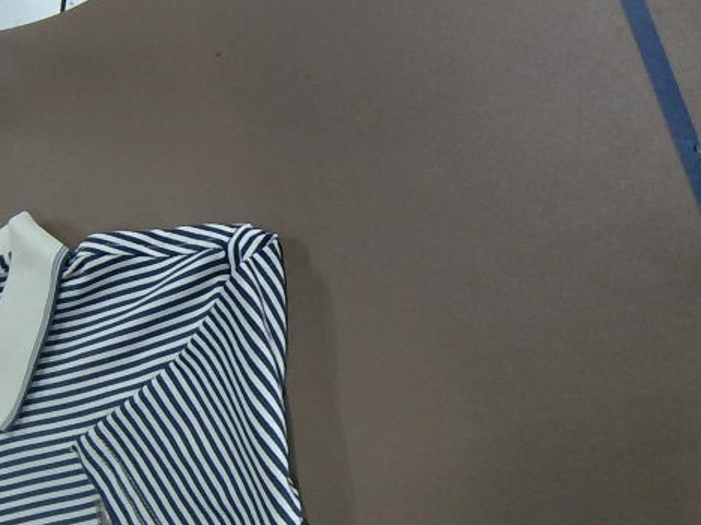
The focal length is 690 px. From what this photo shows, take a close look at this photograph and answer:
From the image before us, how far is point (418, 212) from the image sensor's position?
343mm

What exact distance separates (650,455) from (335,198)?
0.633ft

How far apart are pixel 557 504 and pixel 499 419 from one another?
1.71 inches

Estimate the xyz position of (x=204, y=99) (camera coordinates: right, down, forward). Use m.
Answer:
(-0.083, -0.093, 0.407)

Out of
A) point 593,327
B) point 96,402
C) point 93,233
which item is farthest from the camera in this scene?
point 93,233

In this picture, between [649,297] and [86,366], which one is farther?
[86,366]

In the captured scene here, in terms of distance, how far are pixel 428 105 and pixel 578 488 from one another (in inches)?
7.72

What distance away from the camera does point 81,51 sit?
449mm

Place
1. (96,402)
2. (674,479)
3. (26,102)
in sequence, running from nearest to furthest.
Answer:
1. (674,479)
2. (96,402)
3. (26,102)

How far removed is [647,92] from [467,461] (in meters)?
0.188

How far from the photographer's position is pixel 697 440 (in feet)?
0.902

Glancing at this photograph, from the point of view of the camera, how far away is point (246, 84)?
0.397 meters

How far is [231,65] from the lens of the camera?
0.404 meters

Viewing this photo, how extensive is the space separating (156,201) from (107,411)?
119mm

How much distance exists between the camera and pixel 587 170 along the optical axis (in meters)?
0.315

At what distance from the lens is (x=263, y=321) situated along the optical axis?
349 millimetres

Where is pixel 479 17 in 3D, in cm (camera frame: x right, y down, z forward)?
(6.6, -12.5, 35.2)

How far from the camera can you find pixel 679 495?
273 millimetres

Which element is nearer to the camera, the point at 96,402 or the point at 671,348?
the point at 671,348

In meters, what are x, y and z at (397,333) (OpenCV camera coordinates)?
(0.023, 0.035, 0.335)

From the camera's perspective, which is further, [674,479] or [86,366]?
[86,366]

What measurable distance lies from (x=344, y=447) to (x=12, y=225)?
0.777ft

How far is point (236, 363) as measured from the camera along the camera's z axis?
34.9cm
